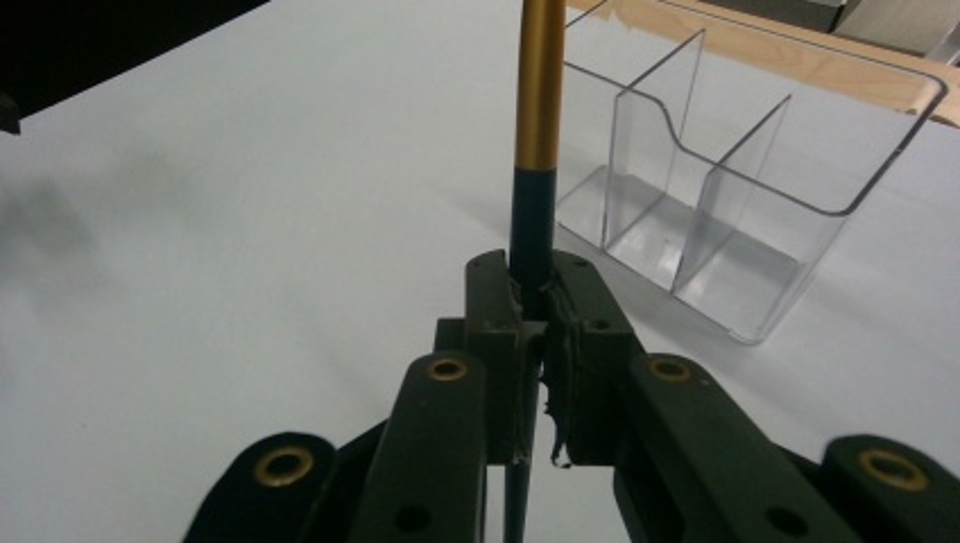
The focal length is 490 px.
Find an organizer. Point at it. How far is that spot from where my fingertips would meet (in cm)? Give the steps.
Where the fingertips would meet: pixel (518, 299), depth ≈ 11.2 cm
Organizer: pixel (700, 127), depth ≈ 23.4 cm
Ahead = object depth − fingertip depth = 23.4 − 11.2 = 12.2 cm
Right of the fingertips ≈ 9.7 cm
Down from the fingertips ≈ -7.5 cm
Distance = √(ahead² + right² + down²) = √(12.2² + 9.7² + (-7.5)²) = 17.3 cm
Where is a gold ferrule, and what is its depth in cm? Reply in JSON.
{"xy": [549, 44], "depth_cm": 8.0}
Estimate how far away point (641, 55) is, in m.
0.227
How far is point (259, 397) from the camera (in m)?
0.238
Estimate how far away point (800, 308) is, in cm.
22.5
